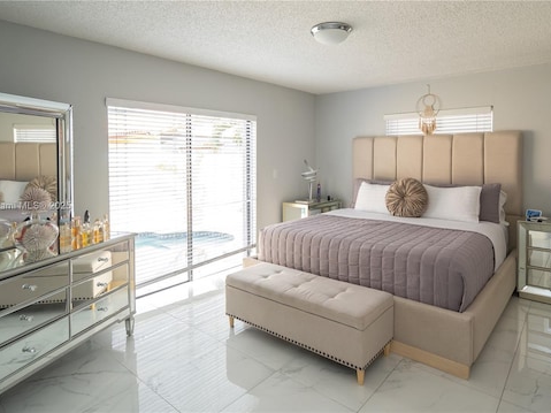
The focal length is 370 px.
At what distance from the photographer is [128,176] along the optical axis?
361 centimetres

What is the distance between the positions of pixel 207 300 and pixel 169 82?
2.24 meters

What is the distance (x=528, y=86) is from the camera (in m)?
3.87

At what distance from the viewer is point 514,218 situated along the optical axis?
3963 mm

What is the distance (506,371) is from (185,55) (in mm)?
3703

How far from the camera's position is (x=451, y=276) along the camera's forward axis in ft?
7.85

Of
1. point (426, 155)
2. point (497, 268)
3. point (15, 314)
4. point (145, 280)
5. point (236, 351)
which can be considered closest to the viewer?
point (15, 314)

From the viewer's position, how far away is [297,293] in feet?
8.36

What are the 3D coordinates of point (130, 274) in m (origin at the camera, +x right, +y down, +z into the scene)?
(-1.11, 0.52, 2.89)

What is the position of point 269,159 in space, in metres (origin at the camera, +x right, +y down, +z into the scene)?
(-0.07, -0.64, 5.05)

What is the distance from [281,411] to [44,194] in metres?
2.14

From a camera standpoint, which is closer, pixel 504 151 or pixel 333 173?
pixel 504 151

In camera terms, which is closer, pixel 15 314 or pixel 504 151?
pixel 15 314

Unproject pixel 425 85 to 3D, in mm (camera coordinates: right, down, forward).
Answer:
(1904, -1534, 4604)

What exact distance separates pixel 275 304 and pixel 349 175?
3.26m

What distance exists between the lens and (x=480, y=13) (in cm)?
250

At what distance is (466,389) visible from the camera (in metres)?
2.14

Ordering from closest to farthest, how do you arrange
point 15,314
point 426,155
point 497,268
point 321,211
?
point 15,314, point 497,268, point 426,155, point 321,211

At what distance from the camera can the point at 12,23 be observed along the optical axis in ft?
9.19

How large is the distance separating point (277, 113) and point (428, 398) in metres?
3.99

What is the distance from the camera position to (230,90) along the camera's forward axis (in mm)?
4459

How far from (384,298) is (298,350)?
0.73 m

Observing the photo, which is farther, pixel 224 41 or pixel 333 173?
pixel 333 173
